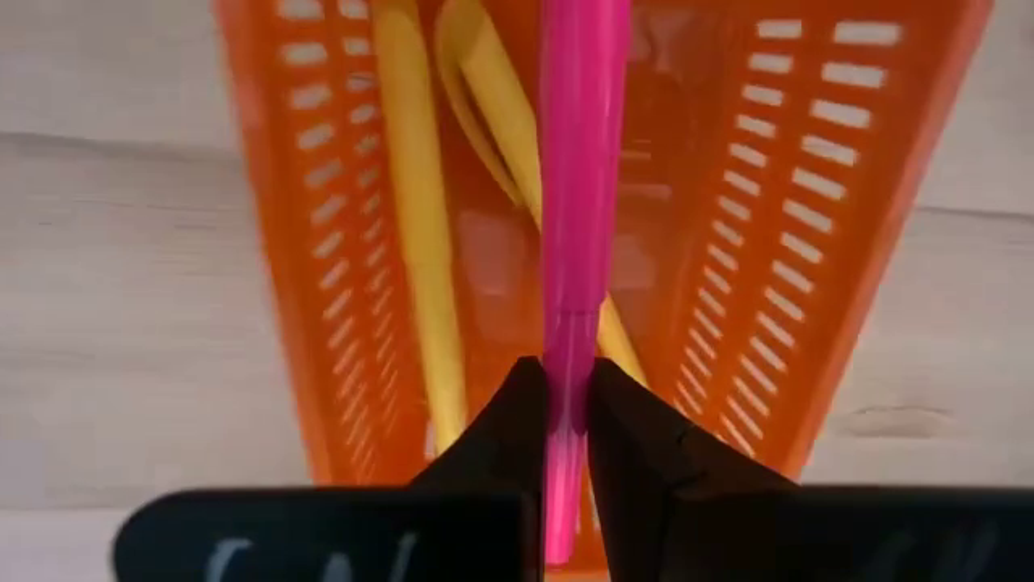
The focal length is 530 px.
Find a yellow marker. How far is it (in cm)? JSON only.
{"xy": [414, 152], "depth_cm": 11.9}
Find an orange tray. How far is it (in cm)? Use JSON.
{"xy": [792, 94], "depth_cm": 11.6}
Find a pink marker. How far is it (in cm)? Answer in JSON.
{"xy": [569, 130], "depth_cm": 7.4}
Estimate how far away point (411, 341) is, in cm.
16.1
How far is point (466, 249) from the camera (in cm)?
15.3
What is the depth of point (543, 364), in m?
0.098
